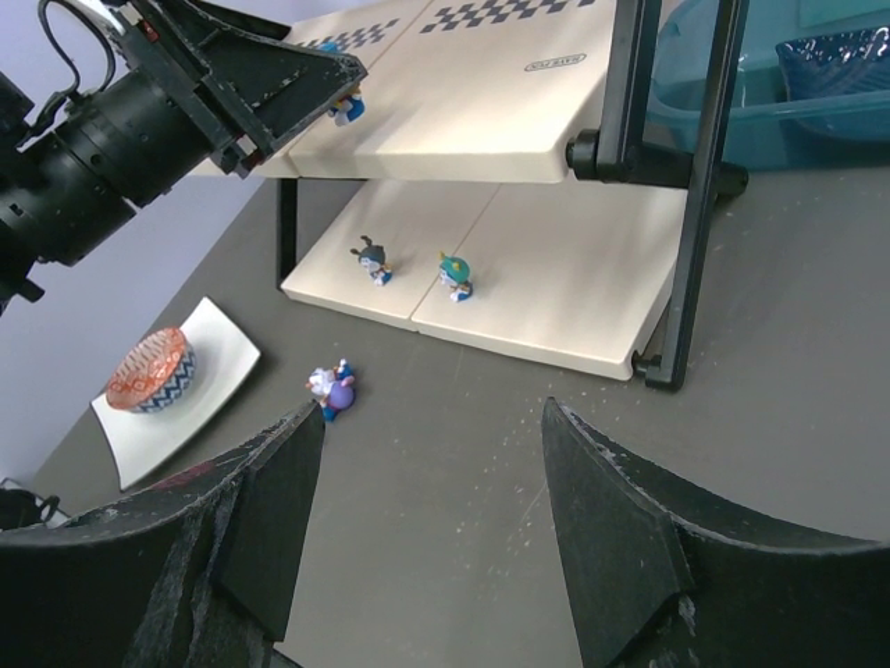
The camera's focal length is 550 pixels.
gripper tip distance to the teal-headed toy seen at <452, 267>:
15 inches
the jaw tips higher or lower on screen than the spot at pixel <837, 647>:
higher
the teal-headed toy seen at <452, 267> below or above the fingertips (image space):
above
